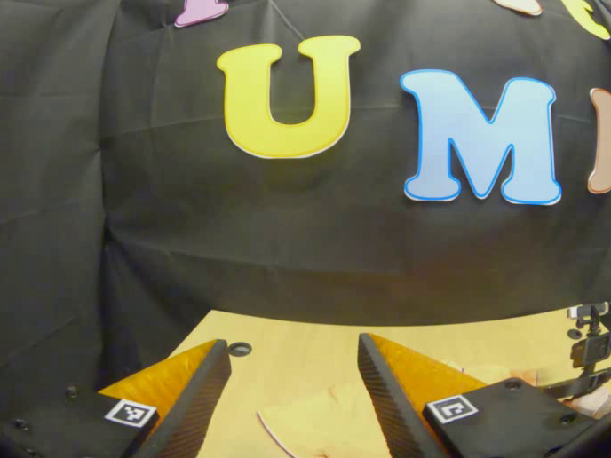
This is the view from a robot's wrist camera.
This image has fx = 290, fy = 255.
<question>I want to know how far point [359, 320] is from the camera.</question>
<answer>It's about 69.5 cm away.</answer>
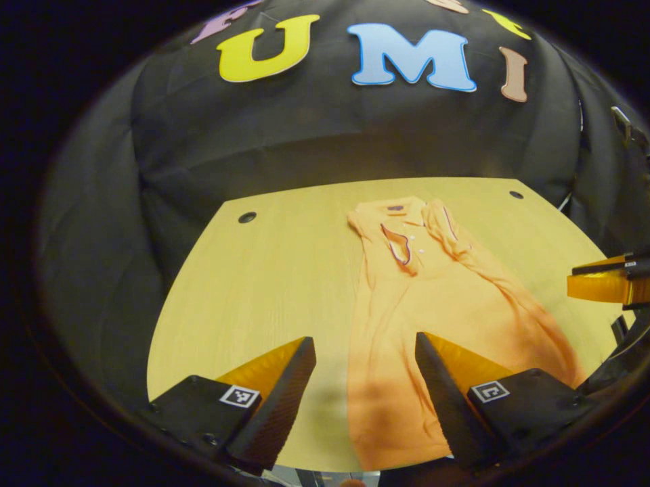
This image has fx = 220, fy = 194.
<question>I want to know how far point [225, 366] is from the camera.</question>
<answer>It's about 24.5 cm away.</answer>
